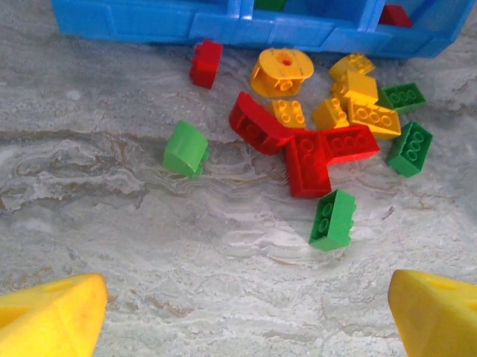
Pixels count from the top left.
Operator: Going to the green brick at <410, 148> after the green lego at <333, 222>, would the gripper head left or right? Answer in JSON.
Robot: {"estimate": "right"}
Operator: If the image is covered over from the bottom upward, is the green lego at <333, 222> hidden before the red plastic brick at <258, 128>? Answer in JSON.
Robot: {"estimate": "yes"}
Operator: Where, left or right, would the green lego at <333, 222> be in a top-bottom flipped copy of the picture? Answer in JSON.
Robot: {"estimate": "right"}
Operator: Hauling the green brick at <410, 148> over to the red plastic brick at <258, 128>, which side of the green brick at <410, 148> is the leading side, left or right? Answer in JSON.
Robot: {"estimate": "left"}
